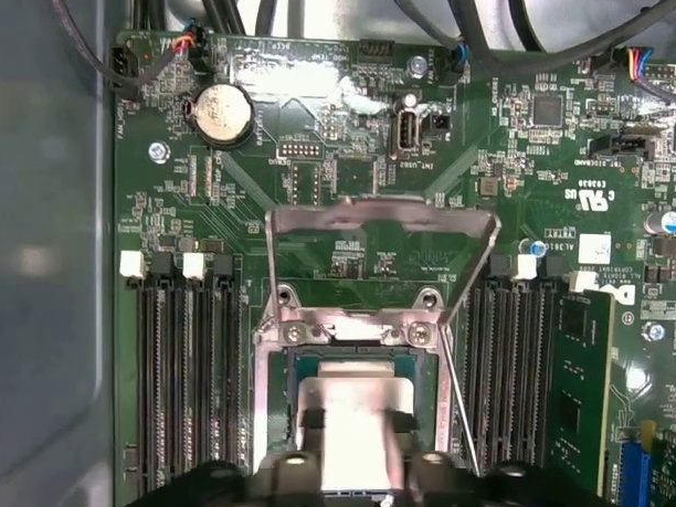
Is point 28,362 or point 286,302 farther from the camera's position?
point 286,302

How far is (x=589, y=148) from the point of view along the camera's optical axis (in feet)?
0.569

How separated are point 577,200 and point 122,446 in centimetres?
20.2

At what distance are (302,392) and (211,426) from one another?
0.043m

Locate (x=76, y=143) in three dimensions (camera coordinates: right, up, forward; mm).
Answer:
(-85, 36, 140)

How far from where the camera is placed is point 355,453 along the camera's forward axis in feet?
0.487

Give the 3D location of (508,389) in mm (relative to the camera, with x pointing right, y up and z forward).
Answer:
(68, -54, 172)

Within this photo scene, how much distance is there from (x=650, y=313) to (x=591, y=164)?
0.066 metres

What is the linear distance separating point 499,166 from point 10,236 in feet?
0.529

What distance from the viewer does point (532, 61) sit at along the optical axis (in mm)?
164

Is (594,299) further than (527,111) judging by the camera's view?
No

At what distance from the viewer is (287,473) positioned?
0.326ft

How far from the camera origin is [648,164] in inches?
6.92

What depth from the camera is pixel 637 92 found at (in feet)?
0.572

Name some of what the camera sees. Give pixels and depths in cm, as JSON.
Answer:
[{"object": "open socket", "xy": [356, 331], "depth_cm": 16.4}]

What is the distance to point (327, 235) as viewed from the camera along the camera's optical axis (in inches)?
6.55

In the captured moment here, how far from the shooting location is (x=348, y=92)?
0.166 metres

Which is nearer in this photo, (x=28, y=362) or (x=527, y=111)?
(x=28, y=362)
